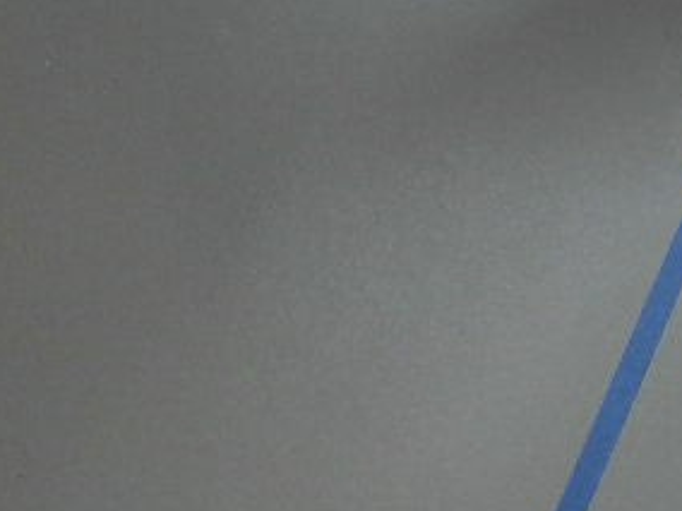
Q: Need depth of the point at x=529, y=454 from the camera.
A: 304mm
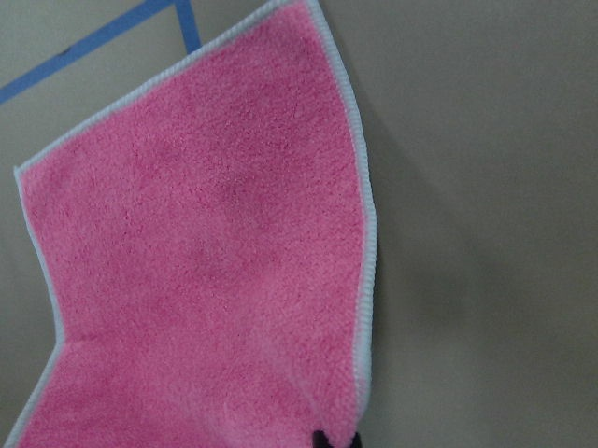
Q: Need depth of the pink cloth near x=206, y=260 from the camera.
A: 240mm
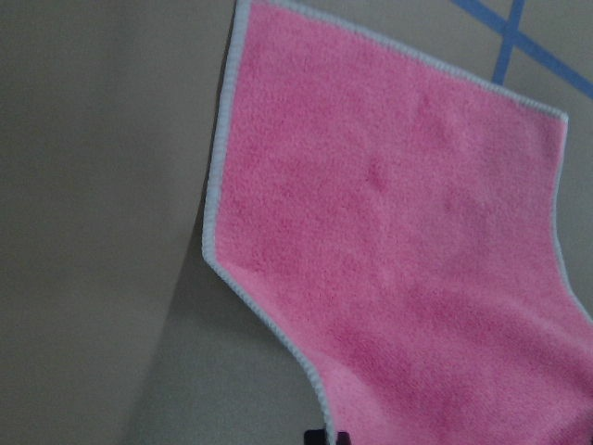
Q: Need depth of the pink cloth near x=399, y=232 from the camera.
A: 251mm
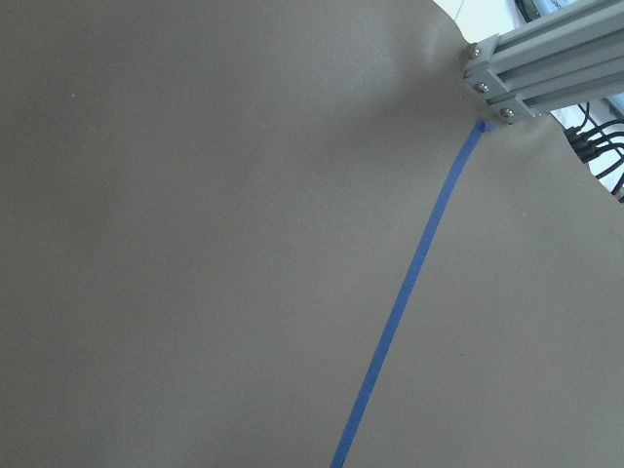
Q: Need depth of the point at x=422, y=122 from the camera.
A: 335mm
